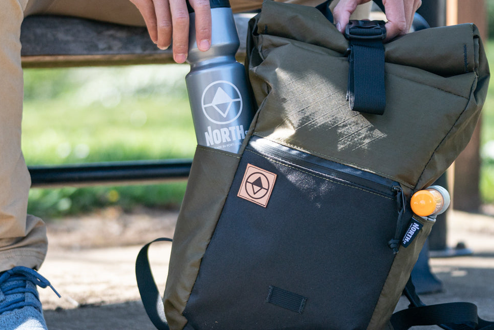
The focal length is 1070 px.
Seen from the camera, the point at x=311, y=31 lies at a depth of 1.29 metres.
The depth of the black bottle cap is 1.34 metres.
Relative to the camera, the blue knit sneaker sits at a depth of 1.30 metres.
Along the camera's viewing axis, the black strap buckle at x=365, y=30 is 1.29 metres out.
The point at x=292, y=315 and the point at x=326, y=284 are 0.05 metres apart.
Along the camera's viewing axis, the olive green backpack is 1.24 metres out.
The estimated distance from the black strap buckle at x=365, y=30 to the blue knit sneaker at x=6, y=326 is 0.56 metres.
Seen from the camera, the point at x=292, y=315 lies at a depth of 1.25 metres.
